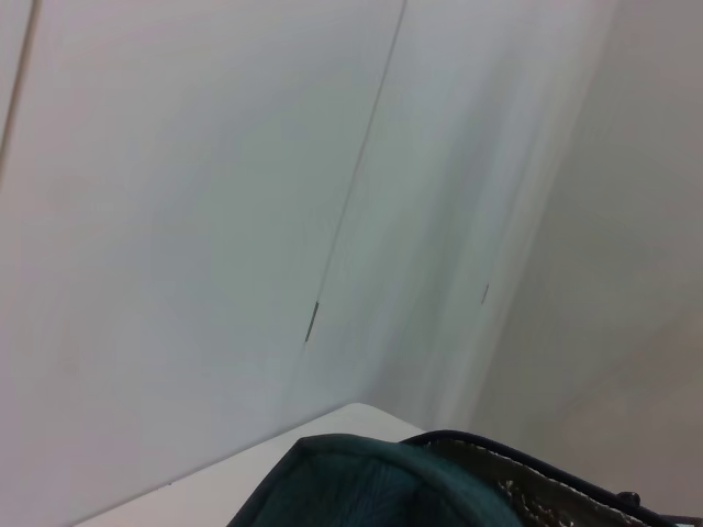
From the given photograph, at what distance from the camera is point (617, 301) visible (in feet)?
5.196

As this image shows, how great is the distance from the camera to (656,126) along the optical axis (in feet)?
5.090

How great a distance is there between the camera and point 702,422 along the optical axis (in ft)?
4.942

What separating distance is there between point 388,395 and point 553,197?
2.885 ft

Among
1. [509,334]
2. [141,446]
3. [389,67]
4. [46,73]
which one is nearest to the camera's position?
[46,73]

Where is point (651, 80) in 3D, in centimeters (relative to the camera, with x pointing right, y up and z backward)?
(70.8, 43.1, -155.9)

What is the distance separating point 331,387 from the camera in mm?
781

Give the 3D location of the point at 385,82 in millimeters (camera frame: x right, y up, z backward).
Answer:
(38, 177, -642)

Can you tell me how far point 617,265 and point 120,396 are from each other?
1.387 metres

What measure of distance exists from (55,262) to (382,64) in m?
0.373

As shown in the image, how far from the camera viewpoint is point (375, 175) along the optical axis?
691mm

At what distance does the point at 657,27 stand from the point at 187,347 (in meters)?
1.484

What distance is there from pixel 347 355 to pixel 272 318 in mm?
211

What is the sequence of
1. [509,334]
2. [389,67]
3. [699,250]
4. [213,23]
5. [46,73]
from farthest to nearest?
[509,334] > [699,250] > [389,67] > [213,23] > [46,73]

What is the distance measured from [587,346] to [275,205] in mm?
1272

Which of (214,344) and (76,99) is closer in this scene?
(76,99)

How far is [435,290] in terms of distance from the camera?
102.7 cm

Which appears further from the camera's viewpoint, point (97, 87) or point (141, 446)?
point (141, 446)

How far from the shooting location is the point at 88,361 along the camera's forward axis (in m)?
0.413

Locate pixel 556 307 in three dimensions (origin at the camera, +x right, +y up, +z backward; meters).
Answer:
(0.519, -0.101, -1.650)

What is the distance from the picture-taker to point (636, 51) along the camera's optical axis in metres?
1.578

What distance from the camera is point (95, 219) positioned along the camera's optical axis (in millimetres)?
380

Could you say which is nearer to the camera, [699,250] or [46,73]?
[46,73]
